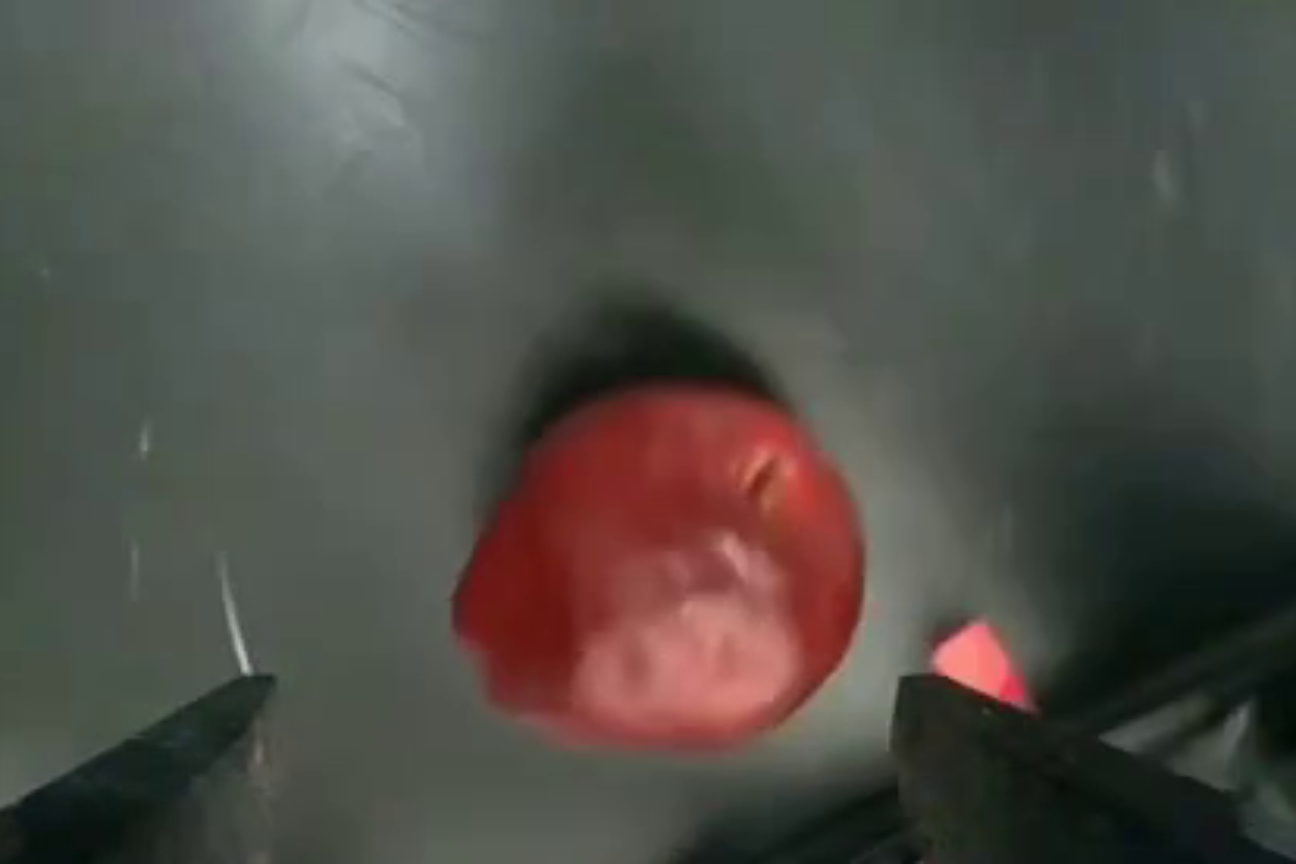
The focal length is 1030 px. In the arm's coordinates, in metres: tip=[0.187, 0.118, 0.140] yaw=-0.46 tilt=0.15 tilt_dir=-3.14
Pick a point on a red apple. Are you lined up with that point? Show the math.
Red apple: at (665, 571)
Spot straight below the gripper: (643, 451)
Offset right in the picture ≈ 0.005 m
Offset up in the picture ≈ -0.019 m
Picture right, in the arm's axes = (cos(yaw), sin(yaw)) = (cos(-0.46), sin(-0.46)) = (0.896, -0.444)
Picture up, in the arm's axes = (-sin(yaw), cos(yaw)) = (0.444, 0.896)
Move = offset right * picture right + offset up * picture up = 0.005 * (0.896, -0.444) + (-0.019) * (0.444, 0.896) = (-0.004, -0.019) m
Goal = tip + move = (0.187, 0.118) + (-0.004, -0.019) = (0.183, 0.099) m
Length of the move = sqrt((-0.004)^2 + (-0.019)^2) = 0.019 m
Lined up (within 0.02 m)? 0.019 < 0.02, so yes
